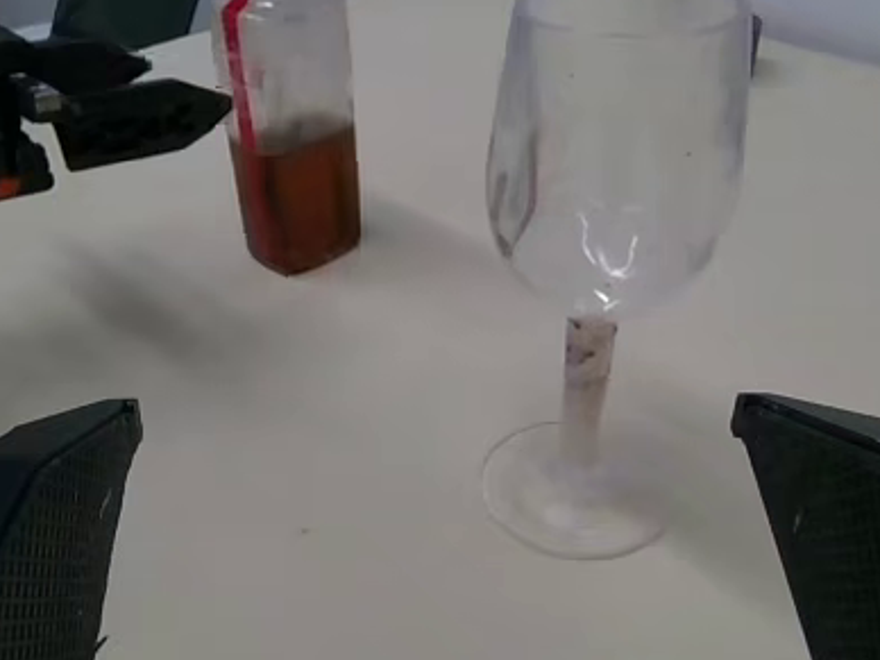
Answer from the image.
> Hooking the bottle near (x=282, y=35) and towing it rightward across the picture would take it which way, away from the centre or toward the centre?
toward the centre
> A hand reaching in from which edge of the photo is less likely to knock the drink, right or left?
right
